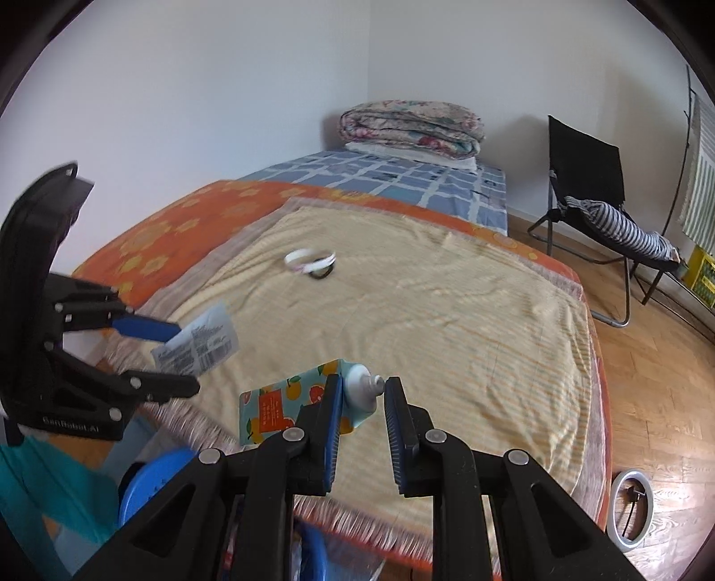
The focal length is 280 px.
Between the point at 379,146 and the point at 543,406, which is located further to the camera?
the point at 379,146

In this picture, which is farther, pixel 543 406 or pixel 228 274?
pixel 228 274

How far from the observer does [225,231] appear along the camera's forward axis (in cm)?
51.7

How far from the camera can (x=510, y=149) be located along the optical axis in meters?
1.32

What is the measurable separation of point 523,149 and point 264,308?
5.865ft

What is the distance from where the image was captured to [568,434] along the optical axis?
21.8 centimetres

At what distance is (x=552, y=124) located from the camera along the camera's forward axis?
1005mm

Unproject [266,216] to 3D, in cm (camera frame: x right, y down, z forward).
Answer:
(-20.1, -20.4, 54.1)

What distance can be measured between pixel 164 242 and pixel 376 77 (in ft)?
5.76

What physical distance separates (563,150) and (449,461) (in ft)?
5.54

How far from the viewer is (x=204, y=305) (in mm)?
329

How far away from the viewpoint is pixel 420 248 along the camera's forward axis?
1.487ft

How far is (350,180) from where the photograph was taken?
85.5cm

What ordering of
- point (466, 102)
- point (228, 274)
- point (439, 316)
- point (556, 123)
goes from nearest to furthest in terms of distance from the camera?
point (439, 316) → point (228, 274) → point (556, 123) → point (466, 102)

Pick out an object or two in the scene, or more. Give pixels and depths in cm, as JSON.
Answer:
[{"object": "white wristband", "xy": [309, 262], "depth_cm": 40.3}, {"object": "quilt", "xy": [412, 127], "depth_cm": 110.4}]

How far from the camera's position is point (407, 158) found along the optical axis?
3.949 ft

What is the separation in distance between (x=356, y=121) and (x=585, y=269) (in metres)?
1.48

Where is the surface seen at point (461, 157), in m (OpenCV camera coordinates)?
(0.491, -0.747, 1.118)
